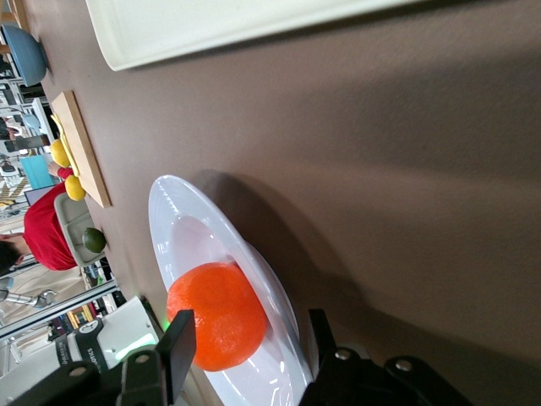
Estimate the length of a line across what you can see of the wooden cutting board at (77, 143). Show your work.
Real span: about 23.5 cm
Edge pixels: (60, 93), (98, 204)
Span in pixels = sqrt((98 - 60)^2 + (204 - 93)^2) = 117 px
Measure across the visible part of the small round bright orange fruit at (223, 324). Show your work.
Real span: about 6.5 cm
Edge pixels: (191, 269), (244, 361)
Span in pixels = sqrt((244 - 191)^2 + (361 - 269)^2) = 106 px
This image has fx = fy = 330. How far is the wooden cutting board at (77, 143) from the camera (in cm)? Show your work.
Distance from the camera = focal length * real span / span in pixels = 330 * 23.5 / 117 = 66.3 cm
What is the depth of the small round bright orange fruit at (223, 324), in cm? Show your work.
Distance from the camera = focal length * real span / span in pixels = 330 * 6.5 / 106 = 20.2 cm
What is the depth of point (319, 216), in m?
0.16
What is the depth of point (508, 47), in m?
0.08
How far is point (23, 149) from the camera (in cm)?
201.9
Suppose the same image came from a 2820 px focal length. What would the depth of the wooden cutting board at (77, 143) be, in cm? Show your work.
Distance from the camera = focal length * real span / span in pixels = 2820 * 23.5 / 117 = 566.4 cm
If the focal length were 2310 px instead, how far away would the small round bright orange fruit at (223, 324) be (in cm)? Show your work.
Distance from the camera = focal length * real span / span in pixels = 2310 * 6.5 / 106 = 141.7 cm
